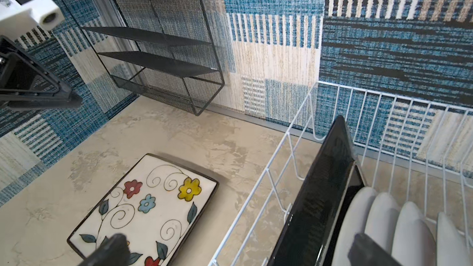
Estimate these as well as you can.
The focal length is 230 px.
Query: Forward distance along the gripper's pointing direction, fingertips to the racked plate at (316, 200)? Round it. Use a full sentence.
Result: Along the tool axis, the racked plate at (316, 200) sits beyond the tool tip by 10 cm.
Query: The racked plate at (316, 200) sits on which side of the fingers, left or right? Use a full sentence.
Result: The racked plate at (316, 200) is positioned to the gripper's right.
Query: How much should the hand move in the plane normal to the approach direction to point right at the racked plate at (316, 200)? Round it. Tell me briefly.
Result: Move the gripper 7 cm right and 7 cm down.
